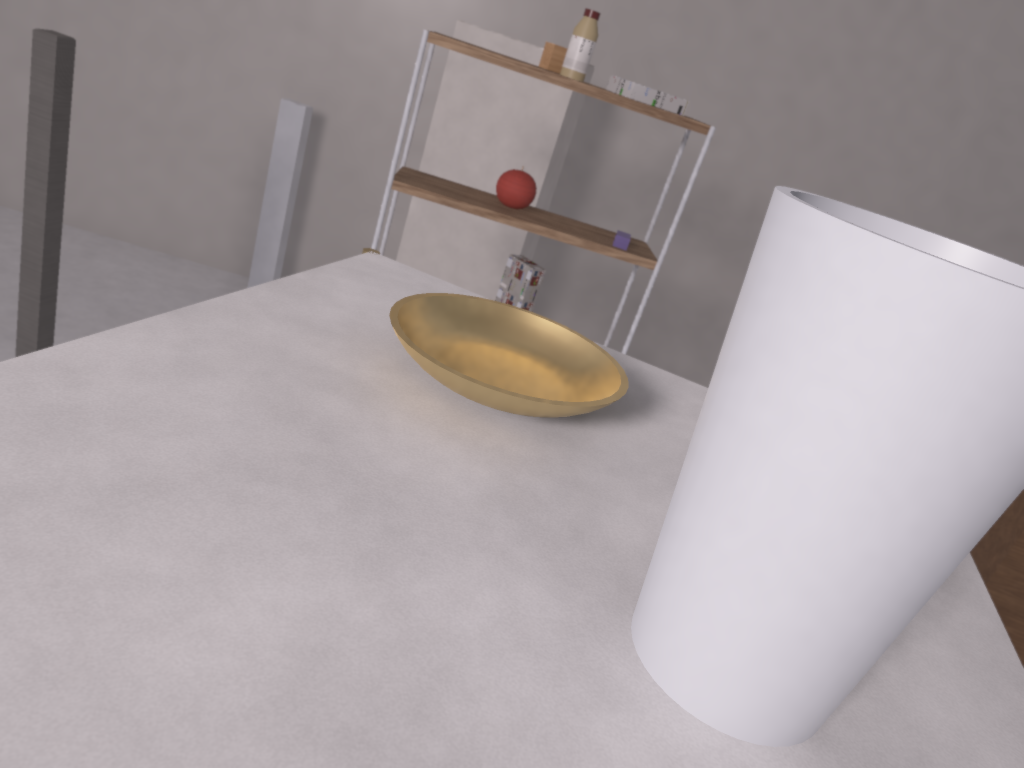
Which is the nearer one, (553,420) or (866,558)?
(866,558)

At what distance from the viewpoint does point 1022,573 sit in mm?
2165

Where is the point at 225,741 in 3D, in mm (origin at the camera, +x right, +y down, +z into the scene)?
(-47, 59, 127)

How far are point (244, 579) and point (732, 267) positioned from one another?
3.858 metres

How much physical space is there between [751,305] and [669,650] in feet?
0.250

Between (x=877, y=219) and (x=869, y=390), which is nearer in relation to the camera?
(x=869, y=390)

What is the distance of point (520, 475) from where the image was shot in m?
0.236

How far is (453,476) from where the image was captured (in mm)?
223

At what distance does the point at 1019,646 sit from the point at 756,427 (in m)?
2.642

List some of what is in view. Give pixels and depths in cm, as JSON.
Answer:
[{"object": "cup", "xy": [833, 465], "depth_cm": 13.4}]

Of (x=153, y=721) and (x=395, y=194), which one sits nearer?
(x=153, y=721)

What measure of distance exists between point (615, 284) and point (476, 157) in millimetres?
1348

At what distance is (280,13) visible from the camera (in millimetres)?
3343

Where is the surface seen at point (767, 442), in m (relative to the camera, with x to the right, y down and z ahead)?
(0.047, 0.011, 0.142)

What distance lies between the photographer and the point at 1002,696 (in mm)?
208

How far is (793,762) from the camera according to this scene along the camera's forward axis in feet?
0.532

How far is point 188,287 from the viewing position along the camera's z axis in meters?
3.494

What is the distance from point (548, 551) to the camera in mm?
204
